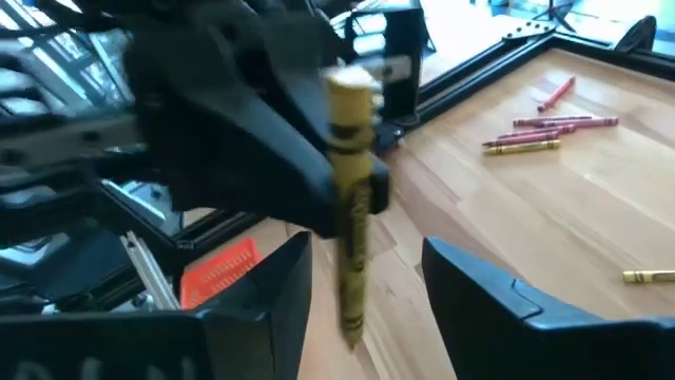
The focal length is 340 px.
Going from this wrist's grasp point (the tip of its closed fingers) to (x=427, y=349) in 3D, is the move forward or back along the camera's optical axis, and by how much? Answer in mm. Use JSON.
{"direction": "forward", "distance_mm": 225}

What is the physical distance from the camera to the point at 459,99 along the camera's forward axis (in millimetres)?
576

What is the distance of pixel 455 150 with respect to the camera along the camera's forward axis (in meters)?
0.505

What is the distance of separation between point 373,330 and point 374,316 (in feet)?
0.054

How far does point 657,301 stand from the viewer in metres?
0.288

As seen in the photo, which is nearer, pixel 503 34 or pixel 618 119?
pixel 618 119

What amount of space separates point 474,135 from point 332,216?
0.484 metres

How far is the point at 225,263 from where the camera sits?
457mm

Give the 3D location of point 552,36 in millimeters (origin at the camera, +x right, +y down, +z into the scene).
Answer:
(347, -258, 564)

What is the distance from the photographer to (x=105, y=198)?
0.455 metres

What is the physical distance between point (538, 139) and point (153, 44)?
471mm

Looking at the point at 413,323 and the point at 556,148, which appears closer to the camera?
the point at 413,323

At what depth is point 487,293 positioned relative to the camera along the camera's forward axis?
0.226 ft

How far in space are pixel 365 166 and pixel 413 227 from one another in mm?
386

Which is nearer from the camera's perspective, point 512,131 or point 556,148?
point 556,148

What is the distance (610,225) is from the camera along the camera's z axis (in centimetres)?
34.5

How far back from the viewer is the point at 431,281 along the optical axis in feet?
0.320

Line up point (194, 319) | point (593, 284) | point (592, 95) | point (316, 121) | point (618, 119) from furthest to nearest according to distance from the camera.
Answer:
1. point (592, 95)
2. point (618, 119)
3. point (593, 284)
4. point (316, 121)
5. point (194, 319)

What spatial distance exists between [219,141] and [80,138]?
4.9 cm

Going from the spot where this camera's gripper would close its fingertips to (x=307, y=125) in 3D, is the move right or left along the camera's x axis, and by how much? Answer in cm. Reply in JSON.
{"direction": "left", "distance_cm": 2.0}

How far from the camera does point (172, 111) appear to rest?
104 mm

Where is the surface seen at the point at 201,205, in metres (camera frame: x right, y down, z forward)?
(-0.051, 0.005, 0.122)

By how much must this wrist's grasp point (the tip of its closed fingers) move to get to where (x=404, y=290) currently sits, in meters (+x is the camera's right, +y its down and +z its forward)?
(0.058, 0.094, 0.277)

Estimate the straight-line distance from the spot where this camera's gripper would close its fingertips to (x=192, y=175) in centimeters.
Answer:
6.7

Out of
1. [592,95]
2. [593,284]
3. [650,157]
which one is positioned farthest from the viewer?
[592,95]

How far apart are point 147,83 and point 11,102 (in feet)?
0.144

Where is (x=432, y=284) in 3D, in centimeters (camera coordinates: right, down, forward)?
(2.5, 2.6, 9.7)
